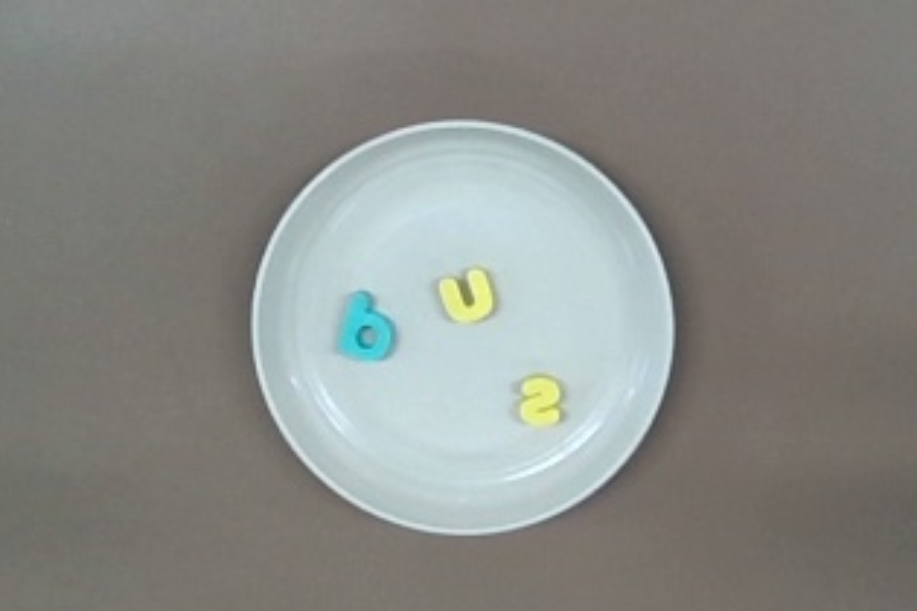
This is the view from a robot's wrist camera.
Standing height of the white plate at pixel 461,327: 1.7 cm
